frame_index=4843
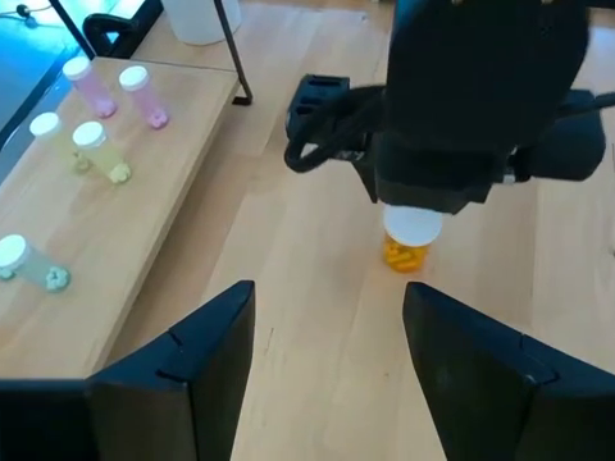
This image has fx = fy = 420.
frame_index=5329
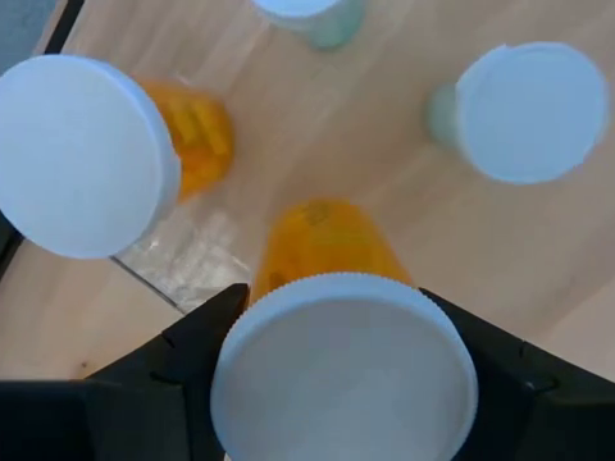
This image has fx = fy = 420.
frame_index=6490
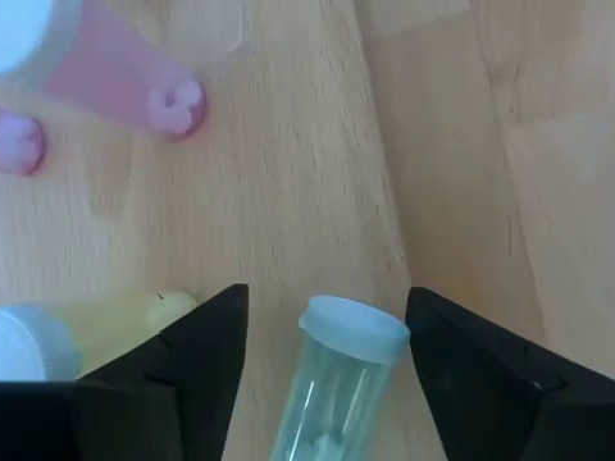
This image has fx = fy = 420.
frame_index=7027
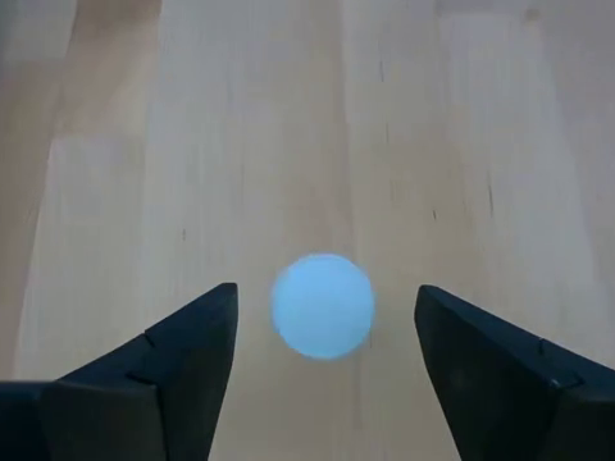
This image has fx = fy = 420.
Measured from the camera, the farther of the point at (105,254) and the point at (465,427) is the point at (105,254).
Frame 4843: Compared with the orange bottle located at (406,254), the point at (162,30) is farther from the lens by twenty-three centimetres.
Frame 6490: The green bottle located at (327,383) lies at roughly eleven centimetres from the camera.
